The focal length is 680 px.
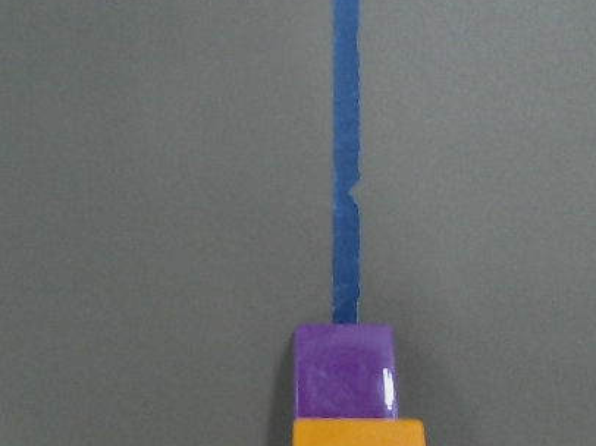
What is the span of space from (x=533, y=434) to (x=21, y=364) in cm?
17.8

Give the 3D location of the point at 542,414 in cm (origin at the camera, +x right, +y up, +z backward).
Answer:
(8.4, -6.6, -23.1)

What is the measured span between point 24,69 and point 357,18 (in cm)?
12.5

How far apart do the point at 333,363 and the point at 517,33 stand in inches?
5.55

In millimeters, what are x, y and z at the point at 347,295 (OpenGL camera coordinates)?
(17, -26, -238)

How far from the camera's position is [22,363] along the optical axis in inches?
9.32

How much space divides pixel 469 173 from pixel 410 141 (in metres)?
0.024

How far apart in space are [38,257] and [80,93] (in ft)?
0.203

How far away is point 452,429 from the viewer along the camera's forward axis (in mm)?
231

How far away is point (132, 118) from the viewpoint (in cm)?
25.0

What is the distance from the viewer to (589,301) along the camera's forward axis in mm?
236

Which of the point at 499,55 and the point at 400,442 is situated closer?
the point at 400,442

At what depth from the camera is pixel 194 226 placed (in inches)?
9.58

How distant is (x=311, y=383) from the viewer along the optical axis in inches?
8.09

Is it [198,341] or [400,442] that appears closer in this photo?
[400,442]

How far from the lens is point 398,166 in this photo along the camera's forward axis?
245 mm

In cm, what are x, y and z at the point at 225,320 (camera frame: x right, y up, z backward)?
(-2.5, -3.4, -23.8)

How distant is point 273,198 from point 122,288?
0.204 ft

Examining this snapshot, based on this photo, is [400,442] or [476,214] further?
[476,214]

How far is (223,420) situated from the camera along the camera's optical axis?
0.762 feet

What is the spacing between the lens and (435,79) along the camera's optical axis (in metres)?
0.250
